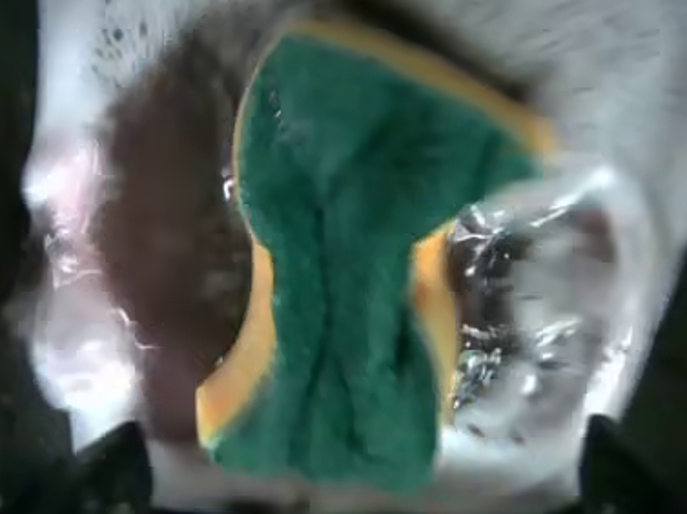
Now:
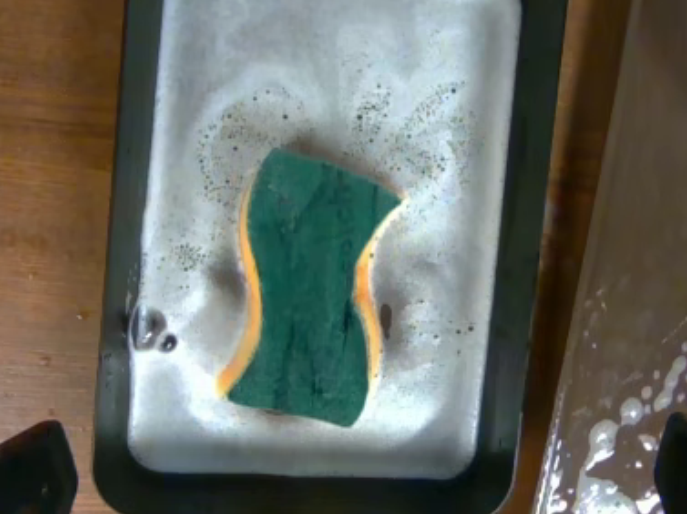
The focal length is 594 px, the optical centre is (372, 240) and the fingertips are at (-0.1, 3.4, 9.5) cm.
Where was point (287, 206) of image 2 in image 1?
[313, 154]
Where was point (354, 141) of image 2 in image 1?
out of view
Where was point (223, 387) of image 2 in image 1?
[211, 427]
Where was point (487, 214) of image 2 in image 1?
out of view
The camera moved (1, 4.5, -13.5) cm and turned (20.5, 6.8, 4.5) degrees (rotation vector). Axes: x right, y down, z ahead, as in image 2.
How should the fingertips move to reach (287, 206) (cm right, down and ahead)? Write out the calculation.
In image 1: (313, 154)
Lens distortion: small
Corrected for the turn = (313, 154) rotated by (-20.5, -6.8, -4.5) degrees = (240, 378)
Disparity in y = 378 - 206 = 172 px
Pixels from centre = 378 - 240 = 138 px
Depth = (focal length × move down - pixels from centre × move ahead) / disparity = (594 × 4.5 - 138 × (-13.5)) / 172 = (2673 - (-1863)) / 172 = 4536 / 172 = 26.4 cm
Right of the camera = (x - centre x) × depth / focal length = (287 - 372) × 26.4 / 594 = -3.8 cm
Down from the camera = (y - centre y) × depth / focal length = (206 - 240) × 26.4 / 594 = -1.5 cm
Offset = (right, down, depth) - fingertips = (-3.8, -1.5, 26.4) - (-0.1, 3.4, 9.5) = (-3.7, -4.9, 16.9) cm
Would the fingertips close on that exact spot? no
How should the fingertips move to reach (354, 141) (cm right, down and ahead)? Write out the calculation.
In image 1: out of view, so can't triangulate
Depth ≈ 28.8 cm
Right of the camera = (x - centre x) × depth / focal length = (354 - 372) × 28.8 / 594 = -0.9 cm
Down from the camera = (y - centre y) × depth / focal length = (141 - 240) × 28.8 / 594 = -4.8 cm
Offset = (right, down, depth) - fingertips = (-0.9, -4.8, 28.8) - (-0.1, 3.4, 9.5) = (-0.8, -8.2, 19.3) cm
Would the fingertips close on that exact spot? no
